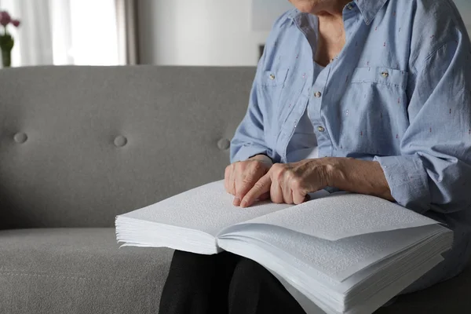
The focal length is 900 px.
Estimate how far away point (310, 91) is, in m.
1.562
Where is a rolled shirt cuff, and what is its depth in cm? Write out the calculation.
Pixel: (407, 181)
Opposite edges: (391, 156), (426, 210)
Size in the image = √((426 − 391)² + (210 − 156)²) = 64 px
Real size ≈ 10.0 cm
Depth = focal length × real size ÷ size in the image = 900 × 10.0 ÷ 64 = 140.6 cm
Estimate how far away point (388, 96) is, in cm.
148.0
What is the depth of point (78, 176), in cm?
200.8
